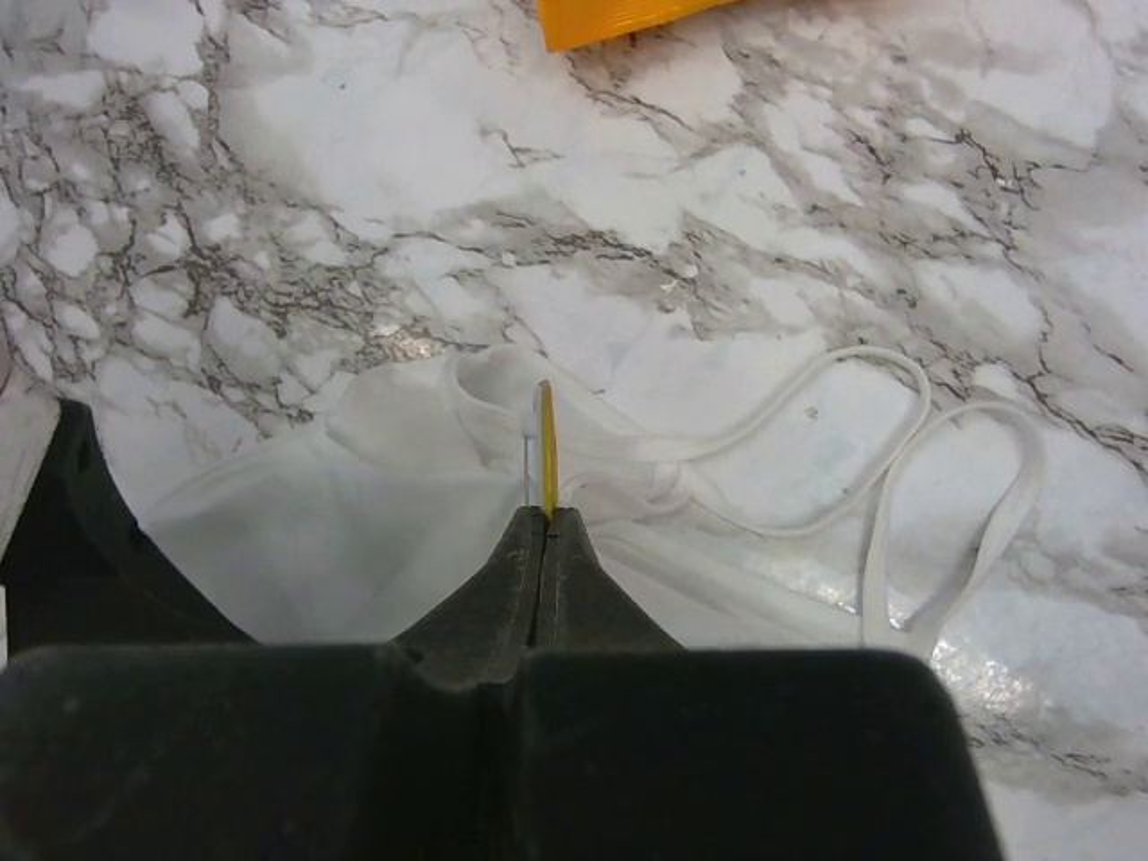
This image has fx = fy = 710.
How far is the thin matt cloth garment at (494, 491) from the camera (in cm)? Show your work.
Real size: about 29.9 cm
Edge pixels: (184, 484), (1032, 505)
Apparent size = sqrt((1032 - 184)^2 + (505 - 484)^2) = 848 px
Distance = focal length * real size / apparent size = 710 * 29.9 / 848 = 25.0 cm
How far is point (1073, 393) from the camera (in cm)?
22.4
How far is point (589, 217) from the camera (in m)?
0.256
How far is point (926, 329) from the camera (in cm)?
23.4
